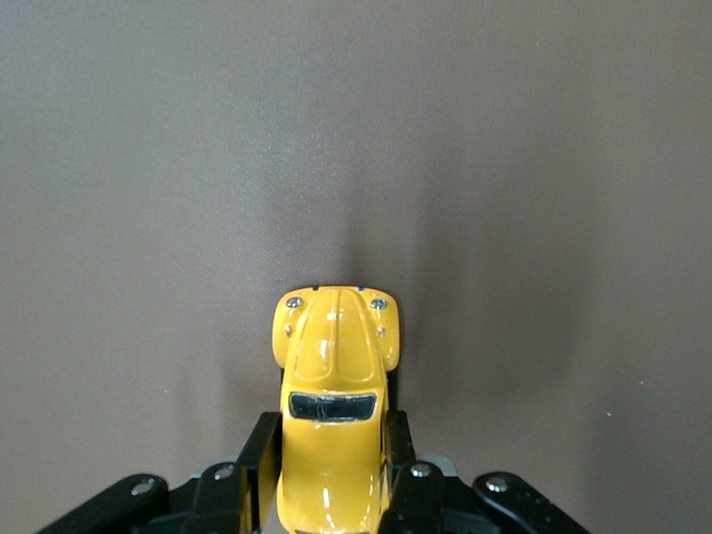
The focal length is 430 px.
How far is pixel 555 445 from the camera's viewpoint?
6.92 inches

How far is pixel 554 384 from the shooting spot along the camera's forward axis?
0.569ft

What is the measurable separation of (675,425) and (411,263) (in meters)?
0.13

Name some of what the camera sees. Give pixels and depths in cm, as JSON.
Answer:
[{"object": "car", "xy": [332, 356], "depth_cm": 14.8}]

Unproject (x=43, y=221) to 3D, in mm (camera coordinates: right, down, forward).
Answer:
(-123, -19, 166)

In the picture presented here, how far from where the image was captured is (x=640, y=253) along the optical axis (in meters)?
0.17

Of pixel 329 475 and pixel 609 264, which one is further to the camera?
pixel 609 264

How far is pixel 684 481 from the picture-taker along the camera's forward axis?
0.18 metres

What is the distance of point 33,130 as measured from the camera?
0.16m

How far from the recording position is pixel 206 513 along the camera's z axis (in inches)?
3.67

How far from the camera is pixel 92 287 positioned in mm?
169

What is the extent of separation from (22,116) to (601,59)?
221mm

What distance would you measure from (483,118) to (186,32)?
4.59 inches

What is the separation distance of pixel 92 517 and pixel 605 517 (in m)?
0.19

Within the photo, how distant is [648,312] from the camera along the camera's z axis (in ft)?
0.56

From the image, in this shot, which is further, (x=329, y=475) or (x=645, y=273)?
(x=645, y=273)

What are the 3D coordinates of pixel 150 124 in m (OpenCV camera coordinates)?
(-0.080, -0.056, 0.163)
